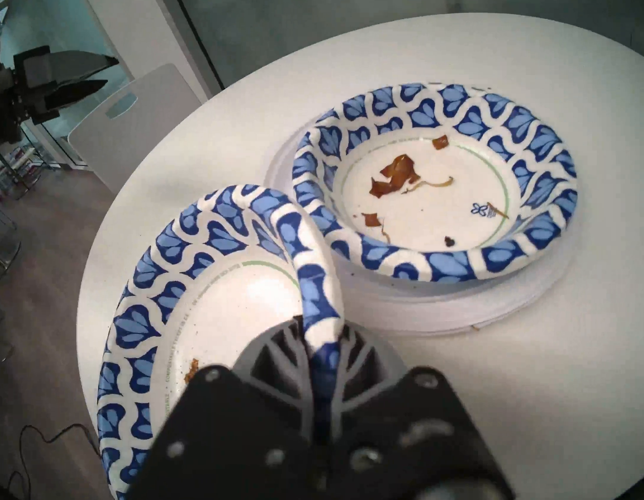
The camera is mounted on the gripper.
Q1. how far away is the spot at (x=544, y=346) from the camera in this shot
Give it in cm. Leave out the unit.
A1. 14.8

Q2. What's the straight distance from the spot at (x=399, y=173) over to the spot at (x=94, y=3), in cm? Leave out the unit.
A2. 160.2

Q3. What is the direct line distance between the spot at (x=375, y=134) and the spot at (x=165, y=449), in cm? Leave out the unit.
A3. 24.9

